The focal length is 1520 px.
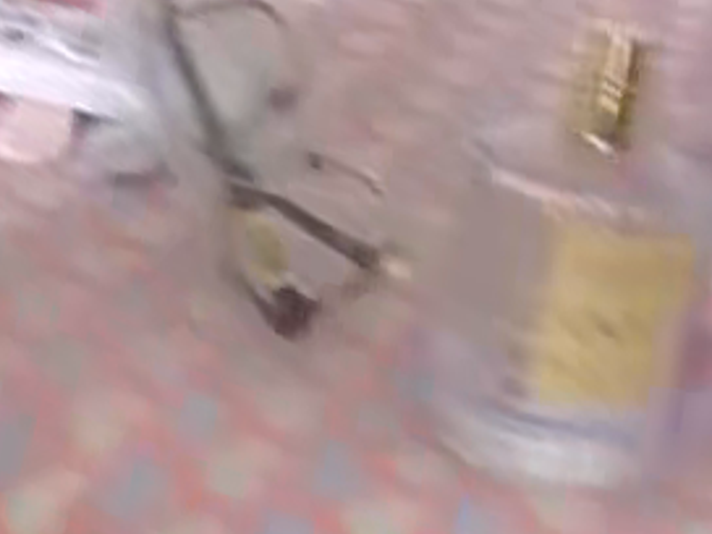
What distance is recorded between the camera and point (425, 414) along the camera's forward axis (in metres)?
0.339

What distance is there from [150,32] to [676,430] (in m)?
0.174

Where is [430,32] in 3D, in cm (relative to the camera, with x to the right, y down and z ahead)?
(2.4, -7.6, 50.3)

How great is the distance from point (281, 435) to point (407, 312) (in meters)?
0.055

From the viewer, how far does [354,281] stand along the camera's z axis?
1.155 feet

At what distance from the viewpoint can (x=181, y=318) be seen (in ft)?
1.145

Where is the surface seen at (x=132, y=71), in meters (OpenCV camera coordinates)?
(-0.061, -0.053, 0.412)

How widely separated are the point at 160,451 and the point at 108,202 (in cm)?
10.2

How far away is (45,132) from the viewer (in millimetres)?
417

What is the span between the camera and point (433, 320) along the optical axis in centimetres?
35.5

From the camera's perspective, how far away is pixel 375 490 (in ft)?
1.014

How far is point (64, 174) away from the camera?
0.400 metres

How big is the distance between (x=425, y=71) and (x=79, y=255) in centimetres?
15.1

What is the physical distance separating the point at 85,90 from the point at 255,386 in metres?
0.126

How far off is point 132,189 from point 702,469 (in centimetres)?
15.7

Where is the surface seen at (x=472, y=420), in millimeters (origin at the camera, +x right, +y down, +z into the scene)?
(26, 34, 343)

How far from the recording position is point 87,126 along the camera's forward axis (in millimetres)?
419

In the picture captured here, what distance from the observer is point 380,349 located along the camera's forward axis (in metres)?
0.357
